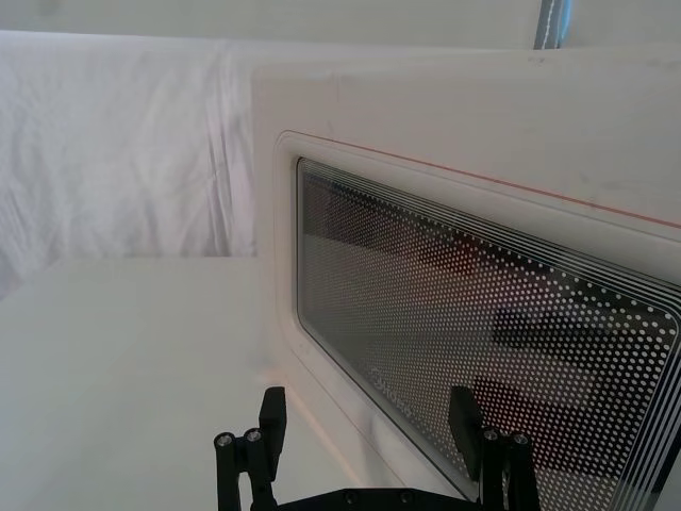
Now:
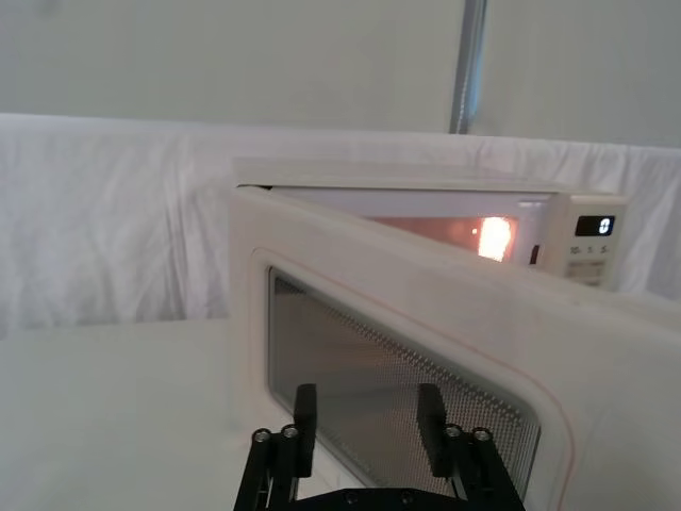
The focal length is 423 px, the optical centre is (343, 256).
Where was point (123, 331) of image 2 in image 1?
[164, 264]
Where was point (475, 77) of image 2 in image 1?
out of view
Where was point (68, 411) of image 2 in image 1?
[96, 335]
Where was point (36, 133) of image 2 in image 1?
[76, 52]
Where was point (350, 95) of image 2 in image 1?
[416, 17]
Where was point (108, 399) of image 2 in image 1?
[137, 327]
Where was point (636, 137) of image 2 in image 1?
out of view
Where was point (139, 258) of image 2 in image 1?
[183, 190]
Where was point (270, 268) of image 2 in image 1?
[298, 160]
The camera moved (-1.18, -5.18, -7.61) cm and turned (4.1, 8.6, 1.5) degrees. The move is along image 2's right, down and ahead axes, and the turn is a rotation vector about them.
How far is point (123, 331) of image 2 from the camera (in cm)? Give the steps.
Match in image 1: (164, 264)
Lens distortion: small
Corrected for the turn = (164, 264) rotated by (-4.1, -8.6, -1.5) degrees = (83, 302)
Shift in x = 83 - 123 = -40 px
Pixels from centre = 83 - 343 = -260 px
Depth = (focal length * move right - pixels from centre * move ahead) / shift = (423 * (-1.18) - (-260) * (-7.61)) / (-40) = (-499.14 - 1978.6) / (-40) = -2477.74 / (-40) = 61.9 cm
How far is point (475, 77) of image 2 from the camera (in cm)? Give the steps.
Match in image 1: out of view, so can't triangulate
Depth ≈ 100.3 cm
